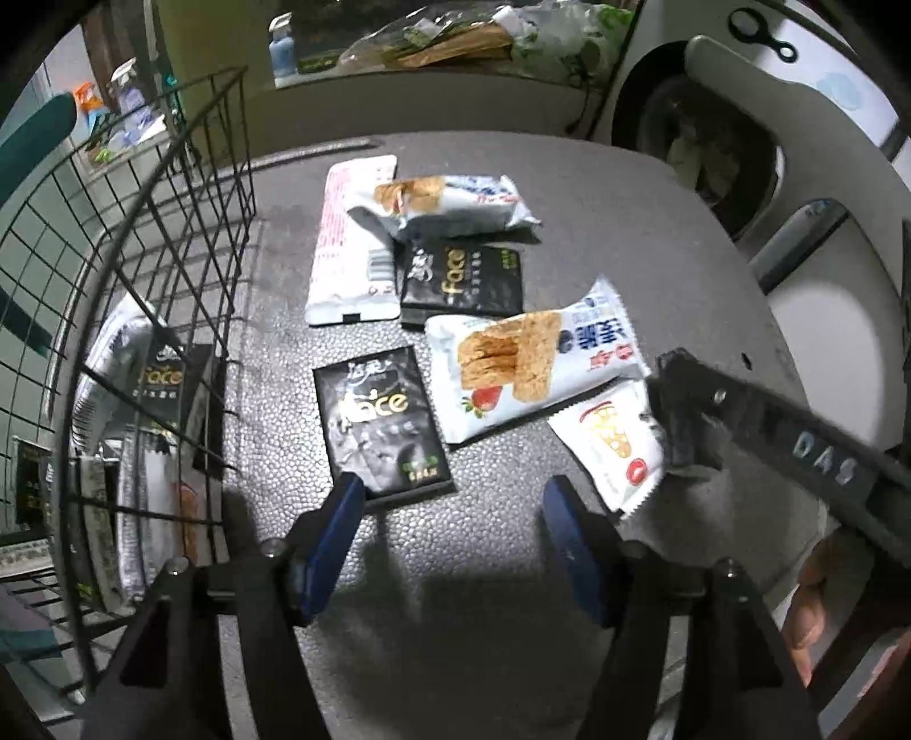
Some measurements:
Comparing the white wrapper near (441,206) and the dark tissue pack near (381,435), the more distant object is the white wrapper.
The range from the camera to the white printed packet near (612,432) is 15.8 cm.
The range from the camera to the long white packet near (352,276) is 17.7 cm.
